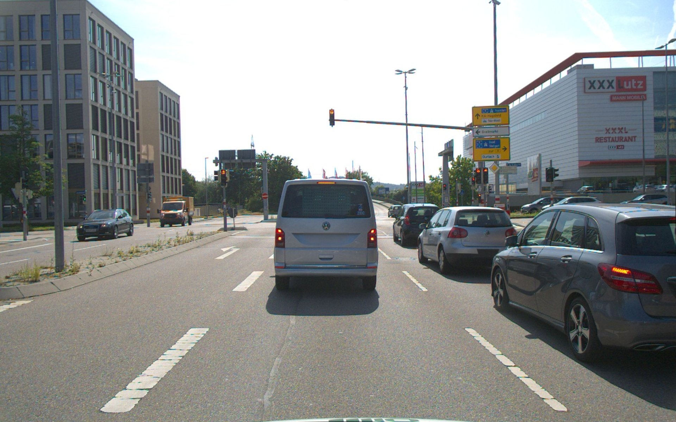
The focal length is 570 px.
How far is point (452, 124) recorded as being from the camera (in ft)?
101

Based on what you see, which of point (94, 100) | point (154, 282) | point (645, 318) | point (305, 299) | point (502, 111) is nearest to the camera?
point (645, 318)

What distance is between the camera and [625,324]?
523cm

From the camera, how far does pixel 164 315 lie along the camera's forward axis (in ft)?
26.3

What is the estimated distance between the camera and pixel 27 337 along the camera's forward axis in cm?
660

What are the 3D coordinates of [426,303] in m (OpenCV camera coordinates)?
(1.30, 1.43, 8.89)

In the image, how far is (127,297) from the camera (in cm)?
938

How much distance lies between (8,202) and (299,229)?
73.6m

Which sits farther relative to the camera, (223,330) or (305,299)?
(305,299)

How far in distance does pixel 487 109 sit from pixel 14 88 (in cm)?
6364

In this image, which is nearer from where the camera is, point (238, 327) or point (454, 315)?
point (238, 327)

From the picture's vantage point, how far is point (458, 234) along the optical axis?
40.9 ft

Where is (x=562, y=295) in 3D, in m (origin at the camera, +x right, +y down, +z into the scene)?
(2.43, 0.93, 6.29)

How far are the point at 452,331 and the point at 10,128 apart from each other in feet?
254

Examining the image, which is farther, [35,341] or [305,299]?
[305,299]

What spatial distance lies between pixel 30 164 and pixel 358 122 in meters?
42.7

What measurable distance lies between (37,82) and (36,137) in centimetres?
1360

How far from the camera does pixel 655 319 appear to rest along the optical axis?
5.16 m

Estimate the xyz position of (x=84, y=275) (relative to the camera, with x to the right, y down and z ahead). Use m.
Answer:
(-5.10, 1.28, 11.20)

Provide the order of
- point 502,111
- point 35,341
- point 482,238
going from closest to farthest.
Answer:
1. point 35,341
2. point 482,238
3. point 502,111

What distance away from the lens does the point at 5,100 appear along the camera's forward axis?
7079 centimetres

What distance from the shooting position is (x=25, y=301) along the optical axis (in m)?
9.04

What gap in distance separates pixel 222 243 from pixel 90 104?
186 ft
